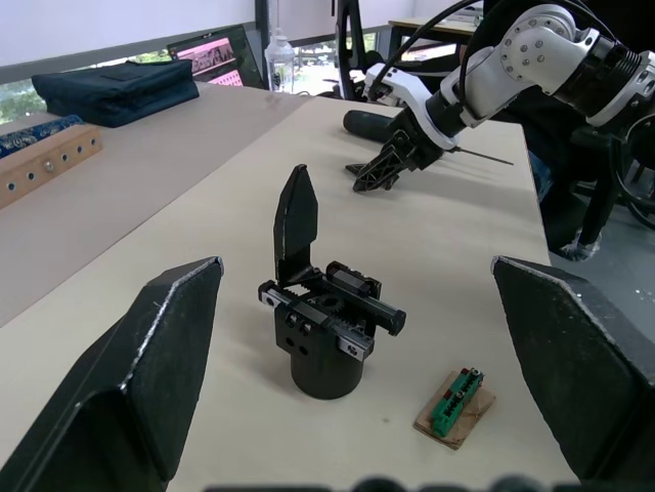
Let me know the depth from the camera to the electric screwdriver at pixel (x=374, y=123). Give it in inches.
About 23.4 inches
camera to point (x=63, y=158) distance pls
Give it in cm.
About 49.2 centimetres
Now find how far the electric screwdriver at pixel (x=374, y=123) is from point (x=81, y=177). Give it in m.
About 0.393 metres
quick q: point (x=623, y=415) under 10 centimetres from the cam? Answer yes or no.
Yes
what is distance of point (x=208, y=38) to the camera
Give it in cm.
About 92.0 centimetres
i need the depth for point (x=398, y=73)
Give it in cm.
About 43.6 centimetres
